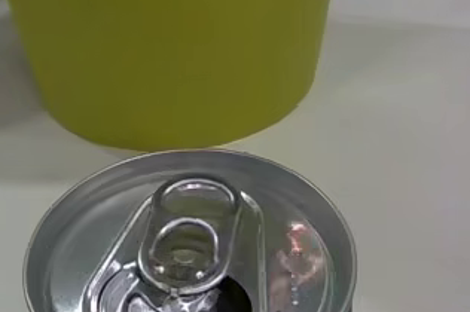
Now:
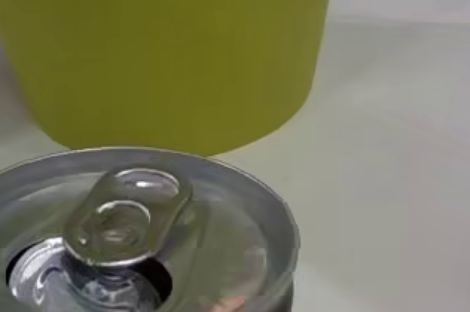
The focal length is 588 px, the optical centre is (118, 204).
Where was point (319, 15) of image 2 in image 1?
[320, 16]
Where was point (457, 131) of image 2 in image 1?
[449, 131]
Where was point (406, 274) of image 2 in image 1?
[386, 262]
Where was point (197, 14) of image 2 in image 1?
[199, 12]
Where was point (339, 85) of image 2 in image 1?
[341, 84]
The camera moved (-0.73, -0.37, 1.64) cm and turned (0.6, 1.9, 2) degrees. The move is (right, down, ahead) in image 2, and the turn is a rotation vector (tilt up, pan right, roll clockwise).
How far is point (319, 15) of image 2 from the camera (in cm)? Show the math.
Match in image 1: (320, 16)
Lens distortion: small
Without the rotation = (320, 16) rotated by (-0.6, -1.9, -2) degrees = (291, 18)
Disparity in x = 291 − 319 = -28 px
Pixels from centre = 291 − 118 = 173 px
Depth = (focal length × move right − pixels from centre × move ahead) ÷ disparity = (588 × (-0.73) − 173 × 1.64) ÷ (-28) = (-429.24 − 283.72) ÷ (-28) = -712.96 ÷ (-28) = 25.5 cm
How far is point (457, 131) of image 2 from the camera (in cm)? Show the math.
Match in image 1: (449, 131)
Lens distortion: small
Without the rotation = (449, 131) rotated by (-0.6, -1.9, -2) degrees = (421, 128)
Disparity in x = 421 − 457 = -36 px
Pixels from centre = 421 − 118 = 303 px
Depth = (focal length × move right − pixels from centre × move ahead) ÷ disparity = (588 × (-0.73) − 303 × 1.64) ÷ (-36) = (-429.24 − 496.92) ÷ (-36) = -926.16 ÷ (-36) = 25.7 cm
